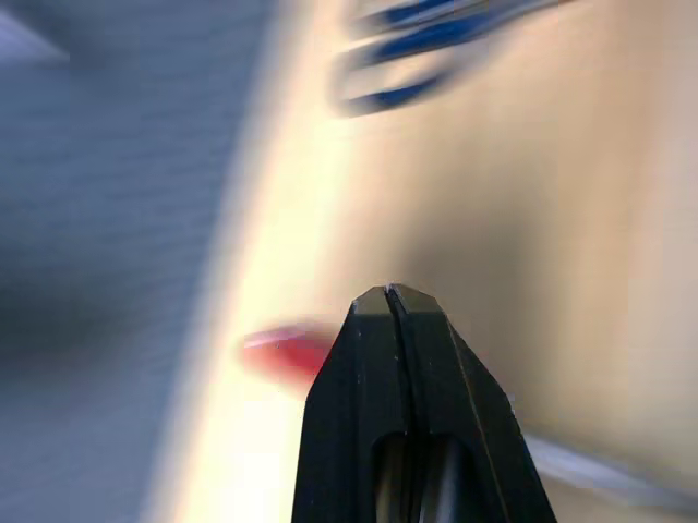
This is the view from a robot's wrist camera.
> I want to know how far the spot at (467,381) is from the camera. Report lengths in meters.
0.07 meters
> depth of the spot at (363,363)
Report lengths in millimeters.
68 millimeters
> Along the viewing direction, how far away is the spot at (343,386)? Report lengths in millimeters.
67 millimeters
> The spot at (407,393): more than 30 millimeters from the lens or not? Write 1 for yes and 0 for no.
1
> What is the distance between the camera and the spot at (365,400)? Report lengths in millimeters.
62 millimeters
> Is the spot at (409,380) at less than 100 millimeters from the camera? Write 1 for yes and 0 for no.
1
